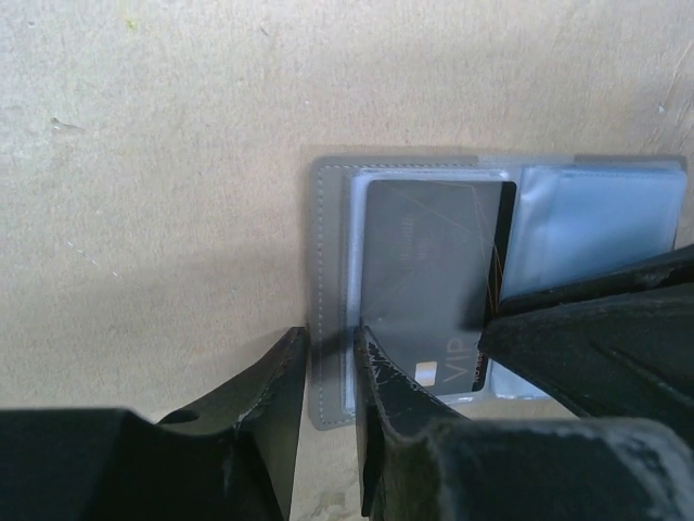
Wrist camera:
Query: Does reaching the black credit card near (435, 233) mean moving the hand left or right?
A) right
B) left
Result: A
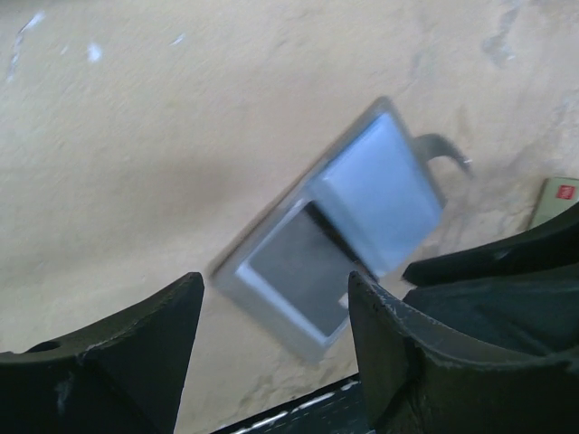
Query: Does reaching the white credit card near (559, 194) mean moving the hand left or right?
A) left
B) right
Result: B
